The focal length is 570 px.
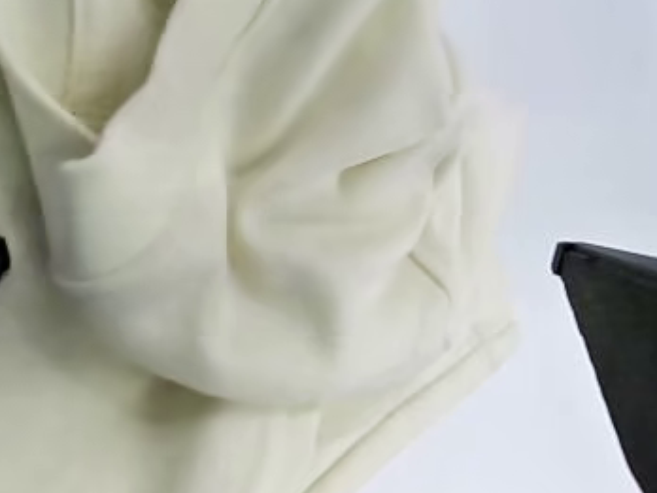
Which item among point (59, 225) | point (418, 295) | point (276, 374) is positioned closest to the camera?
point (59, 225)

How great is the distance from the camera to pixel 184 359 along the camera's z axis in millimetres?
104

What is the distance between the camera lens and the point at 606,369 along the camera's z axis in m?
0.088

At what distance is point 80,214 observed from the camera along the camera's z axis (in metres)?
0.086

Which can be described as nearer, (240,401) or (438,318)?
(240,401)

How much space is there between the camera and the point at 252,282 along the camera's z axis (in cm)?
11.3

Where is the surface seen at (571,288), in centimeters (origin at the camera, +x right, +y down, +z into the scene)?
(3.9, 0.7, 9.7)

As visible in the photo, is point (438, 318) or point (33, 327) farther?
point (438, 318)

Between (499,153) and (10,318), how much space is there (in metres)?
0.197

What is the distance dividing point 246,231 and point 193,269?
0.055 feet

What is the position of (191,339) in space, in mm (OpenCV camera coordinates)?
(-25, 17, 103)

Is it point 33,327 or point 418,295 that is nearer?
point 33,327

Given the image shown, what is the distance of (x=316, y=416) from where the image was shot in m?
0.137

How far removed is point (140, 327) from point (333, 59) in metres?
0.062

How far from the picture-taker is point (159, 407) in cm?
11.0

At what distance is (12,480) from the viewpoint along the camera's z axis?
93 mm

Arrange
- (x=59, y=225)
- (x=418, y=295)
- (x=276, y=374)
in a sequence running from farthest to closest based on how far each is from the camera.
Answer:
(x=418, y=295)
(x=276, y=374)
(x=59, y=225)

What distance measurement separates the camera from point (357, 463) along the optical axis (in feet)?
0.509

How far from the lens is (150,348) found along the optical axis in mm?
101

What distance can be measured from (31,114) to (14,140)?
13 millimetres

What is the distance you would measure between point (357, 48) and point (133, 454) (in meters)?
0.091

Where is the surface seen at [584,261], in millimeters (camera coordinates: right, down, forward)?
(39, 2, 92)

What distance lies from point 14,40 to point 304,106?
5.3cm
